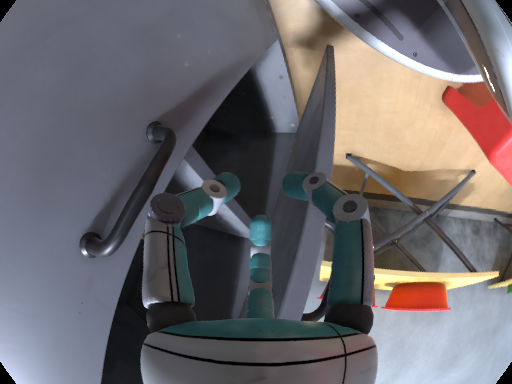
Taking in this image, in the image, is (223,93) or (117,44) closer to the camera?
(117,44)

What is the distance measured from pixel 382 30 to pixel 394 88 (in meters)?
0.348

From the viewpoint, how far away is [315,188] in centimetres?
8.7

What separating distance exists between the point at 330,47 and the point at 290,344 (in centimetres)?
50.8

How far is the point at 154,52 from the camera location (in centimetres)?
11.8

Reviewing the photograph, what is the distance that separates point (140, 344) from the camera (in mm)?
289

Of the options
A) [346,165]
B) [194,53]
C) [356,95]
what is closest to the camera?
[194,53]

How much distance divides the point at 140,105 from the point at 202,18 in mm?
149

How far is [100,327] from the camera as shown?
8.9cm

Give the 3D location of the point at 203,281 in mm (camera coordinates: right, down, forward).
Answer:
(-148, 252, 465)

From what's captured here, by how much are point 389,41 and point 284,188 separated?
12.37 inches

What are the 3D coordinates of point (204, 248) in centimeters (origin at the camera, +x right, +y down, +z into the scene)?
(-15.4, 16.9, 52.2)

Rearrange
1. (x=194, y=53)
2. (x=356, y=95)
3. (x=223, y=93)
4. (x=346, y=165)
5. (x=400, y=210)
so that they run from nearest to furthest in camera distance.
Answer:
1. (x=194, y=53)
2. (x=223, y=93)
3. (x=356, y=95)
4. (x=346, y=165)
5. (x=400, y=210)

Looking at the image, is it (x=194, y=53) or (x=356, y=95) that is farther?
(x=356, y=95)

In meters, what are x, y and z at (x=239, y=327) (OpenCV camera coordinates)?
(-0.003, 0.027, 0.030)

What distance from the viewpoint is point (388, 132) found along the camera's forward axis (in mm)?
549

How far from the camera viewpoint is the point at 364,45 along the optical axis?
336mm

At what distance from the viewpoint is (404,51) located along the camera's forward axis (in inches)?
6.60

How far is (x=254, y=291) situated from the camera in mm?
102

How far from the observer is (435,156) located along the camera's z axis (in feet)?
1.675

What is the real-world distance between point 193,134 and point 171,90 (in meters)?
0.055

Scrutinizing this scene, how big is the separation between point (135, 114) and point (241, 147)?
59.8 cm

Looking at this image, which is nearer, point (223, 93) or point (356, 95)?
point (223, 93)
